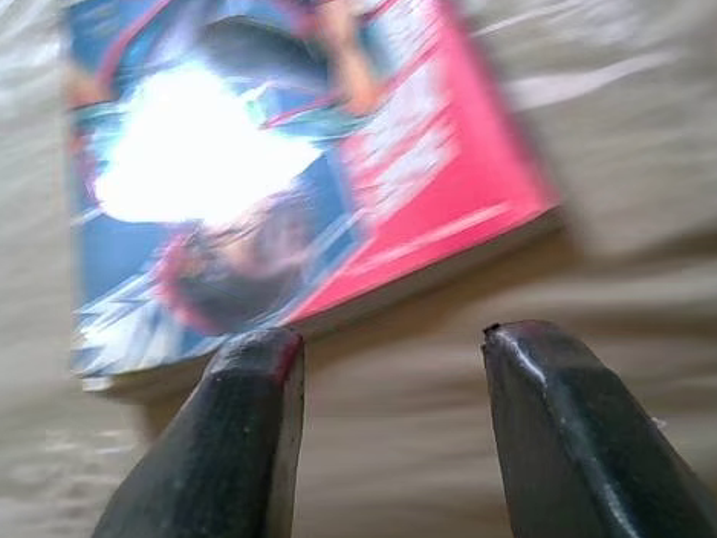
1. Guess how far pixel (262, 135) is from the lens. Measure in inches.
8.1 inches or so.
2. Guess how far the book @ (283, 138) is from the lens. Measure in inches.
7.9 inches or so.
3. Guess how far pixel (546, 416) is from the lens. Measure in inches.
2.7 inches or so.
4. Guess how far pixel (84, 439) is from the lens. Measure in inches.
7.6 inches or so.
